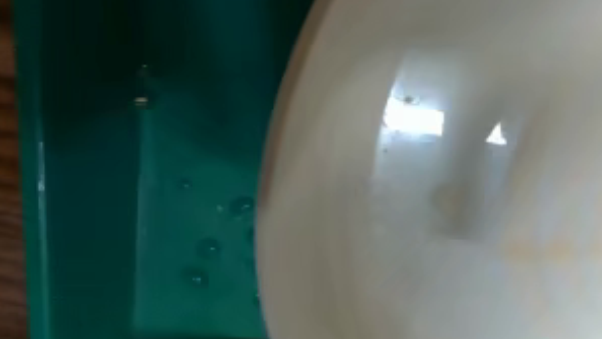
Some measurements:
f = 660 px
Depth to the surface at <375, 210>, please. 10.3 cm
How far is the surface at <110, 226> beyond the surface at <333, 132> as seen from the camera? 2.8 cm
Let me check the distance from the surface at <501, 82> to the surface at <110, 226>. 7.5 cm
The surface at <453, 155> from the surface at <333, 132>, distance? 1.9 cm
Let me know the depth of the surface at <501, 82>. 9.4 cm
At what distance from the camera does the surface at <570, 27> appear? 9.0 cm
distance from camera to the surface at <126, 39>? 10.9 cm
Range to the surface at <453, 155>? 9.9 cm
